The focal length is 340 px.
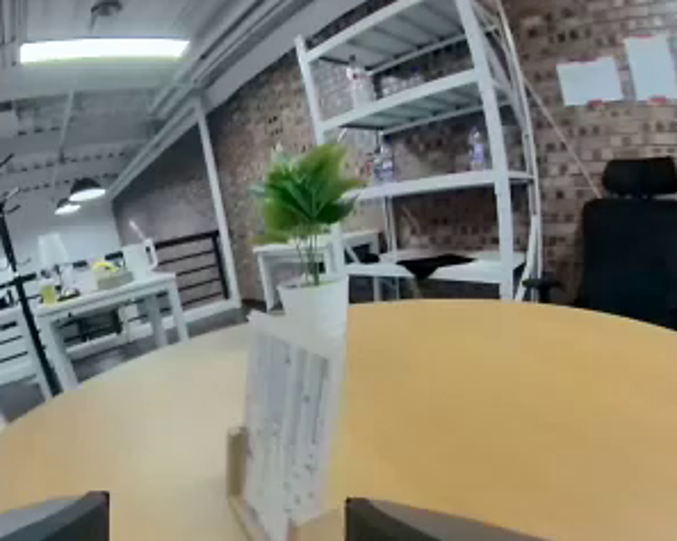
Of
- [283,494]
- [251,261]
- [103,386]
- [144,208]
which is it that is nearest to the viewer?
[283,494]

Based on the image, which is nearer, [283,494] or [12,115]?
[283,494]

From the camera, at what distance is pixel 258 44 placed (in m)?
3.13

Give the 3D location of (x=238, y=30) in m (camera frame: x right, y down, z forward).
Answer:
(-0.714, -2.088, 2.676)

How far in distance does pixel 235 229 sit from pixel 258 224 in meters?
0.46

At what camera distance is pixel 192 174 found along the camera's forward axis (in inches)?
172.82

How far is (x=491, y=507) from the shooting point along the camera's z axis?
0.21 meters

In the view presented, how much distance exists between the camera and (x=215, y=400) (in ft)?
1.25

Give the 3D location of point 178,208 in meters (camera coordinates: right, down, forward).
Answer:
(-2.338, -1.006, 4.847)

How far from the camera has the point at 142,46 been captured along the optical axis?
2.08 meters

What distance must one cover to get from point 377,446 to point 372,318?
390 mm

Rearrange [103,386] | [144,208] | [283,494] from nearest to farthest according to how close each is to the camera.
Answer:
1. [283,494]
2. [103,386]
3. [144,208]

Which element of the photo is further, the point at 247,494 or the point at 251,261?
the point at 251,261

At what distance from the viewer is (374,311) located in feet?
2.35

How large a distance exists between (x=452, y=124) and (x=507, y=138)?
34.8 cm

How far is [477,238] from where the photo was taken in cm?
225.7

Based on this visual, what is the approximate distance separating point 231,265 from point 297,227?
3884 mm

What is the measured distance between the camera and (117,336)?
124.47 inches

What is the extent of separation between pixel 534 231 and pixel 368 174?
1240 mm

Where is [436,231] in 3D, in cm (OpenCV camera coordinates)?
(66.0, -26.4, 243.5)

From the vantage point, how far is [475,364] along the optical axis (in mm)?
439

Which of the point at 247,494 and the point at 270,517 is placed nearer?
the point at 270,517

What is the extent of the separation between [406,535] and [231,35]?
11.605 feet
